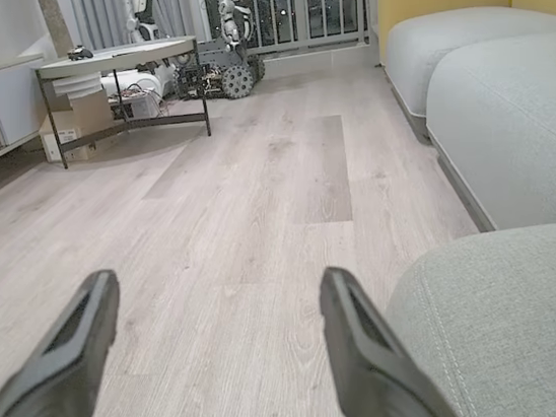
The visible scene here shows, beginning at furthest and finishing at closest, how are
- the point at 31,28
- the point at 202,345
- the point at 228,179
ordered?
the point at 31,28 → the point at 228,179 → the point at 202,345

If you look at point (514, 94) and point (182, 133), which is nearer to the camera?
point (514, 94)

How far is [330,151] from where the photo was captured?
2.019 m

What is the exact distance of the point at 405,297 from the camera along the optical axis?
0.504 metres

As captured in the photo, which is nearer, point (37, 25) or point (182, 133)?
point (182, 133)

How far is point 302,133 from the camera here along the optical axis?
230.8 cm

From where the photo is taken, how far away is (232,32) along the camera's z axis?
10.973 ft

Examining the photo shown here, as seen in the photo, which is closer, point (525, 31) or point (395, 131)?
point (525, 31)

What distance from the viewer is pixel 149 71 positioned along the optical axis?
11.488ft

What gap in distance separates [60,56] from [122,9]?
0.923 meters

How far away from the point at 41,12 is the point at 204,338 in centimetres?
288.9

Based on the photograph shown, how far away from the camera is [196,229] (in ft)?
4.884

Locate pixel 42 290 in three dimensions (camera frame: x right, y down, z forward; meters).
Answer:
(-0.614, 0.217, 1.264)

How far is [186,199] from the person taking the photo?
173.2cm

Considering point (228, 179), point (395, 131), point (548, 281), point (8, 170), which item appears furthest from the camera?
point (8, 170)

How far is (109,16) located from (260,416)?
3.529 m

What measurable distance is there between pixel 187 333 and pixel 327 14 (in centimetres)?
345.1

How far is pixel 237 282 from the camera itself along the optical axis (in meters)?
1.192

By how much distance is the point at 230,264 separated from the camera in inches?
50.06

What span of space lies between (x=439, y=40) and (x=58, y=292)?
1.522 metres

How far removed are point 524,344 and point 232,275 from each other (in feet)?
2.913

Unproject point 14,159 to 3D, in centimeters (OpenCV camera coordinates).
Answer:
(-144.9, -26.6, 264.6)

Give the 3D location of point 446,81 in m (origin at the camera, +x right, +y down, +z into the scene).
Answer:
(0.473, -0.359, 1.504)
